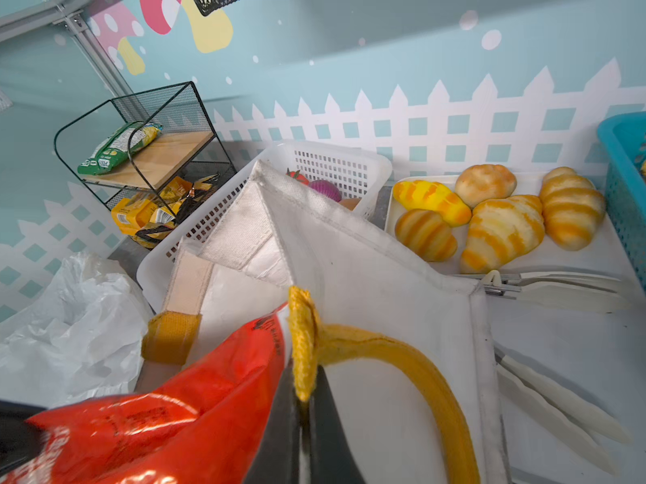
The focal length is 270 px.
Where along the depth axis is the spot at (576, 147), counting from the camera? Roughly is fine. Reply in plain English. Approximately 406 mm.
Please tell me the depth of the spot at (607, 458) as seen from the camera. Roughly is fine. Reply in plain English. That's 235 mm.
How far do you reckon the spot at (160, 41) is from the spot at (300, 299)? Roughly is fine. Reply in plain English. Roughly 696 mm in a straight line.
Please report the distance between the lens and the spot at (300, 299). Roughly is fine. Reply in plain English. Roughly 95 mm from the viewpoint.
